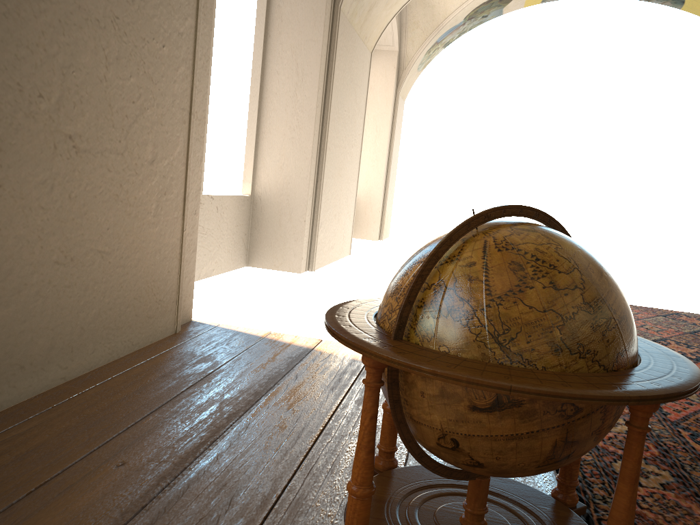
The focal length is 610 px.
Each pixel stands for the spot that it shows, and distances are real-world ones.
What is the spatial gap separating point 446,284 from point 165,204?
3.57 meters

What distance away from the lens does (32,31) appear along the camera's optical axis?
325 centimetres

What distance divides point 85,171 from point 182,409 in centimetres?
162

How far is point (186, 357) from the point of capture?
4708 mm

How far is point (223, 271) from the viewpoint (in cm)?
889

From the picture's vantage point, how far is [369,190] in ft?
56.3

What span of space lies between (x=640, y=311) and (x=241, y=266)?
6.23 metres

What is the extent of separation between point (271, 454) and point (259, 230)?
266 inches

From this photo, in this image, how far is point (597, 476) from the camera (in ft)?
10.9

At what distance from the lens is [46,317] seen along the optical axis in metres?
3.66

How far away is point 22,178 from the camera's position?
3320 millimetres

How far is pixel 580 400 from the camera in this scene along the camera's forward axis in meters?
1.57

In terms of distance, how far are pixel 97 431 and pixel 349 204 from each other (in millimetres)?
9417

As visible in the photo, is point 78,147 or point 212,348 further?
point 212,348

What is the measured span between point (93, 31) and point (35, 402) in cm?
228

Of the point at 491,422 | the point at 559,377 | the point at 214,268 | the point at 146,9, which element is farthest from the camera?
the point at 214,268

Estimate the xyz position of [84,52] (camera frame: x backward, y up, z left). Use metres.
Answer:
(-3.68, 1.35, 1.61)

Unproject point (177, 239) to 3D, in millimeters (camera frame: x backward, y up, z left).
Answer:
(-5184, 300, 1476)

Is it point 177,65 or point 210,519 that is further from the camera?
point 177,65

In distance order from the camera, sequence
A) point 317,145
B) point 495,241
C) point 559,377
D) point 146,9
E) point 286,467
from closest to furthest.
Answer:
1. point 559,377
2. point 495,241
3. point 286,467
4. point 146,9
5. point 317,145

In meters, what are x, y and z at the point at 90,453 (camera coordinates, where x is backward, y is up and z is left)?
(-3.01, -0.89, 1.29)

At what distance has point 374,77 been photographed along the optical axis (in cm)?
1675

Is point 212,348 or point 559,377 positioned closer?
point 559,377
